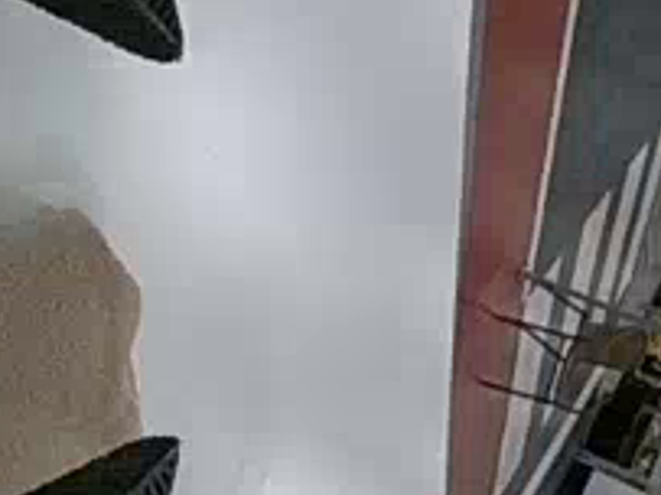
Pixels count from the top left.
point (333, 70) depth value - 43.3 cm
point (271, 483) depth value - 56.1 cm
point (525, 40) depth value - 277.3 cm
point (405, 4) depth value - 46.7 cm
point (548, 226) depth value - 381.4 cm
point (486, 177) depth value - 292.4 cm
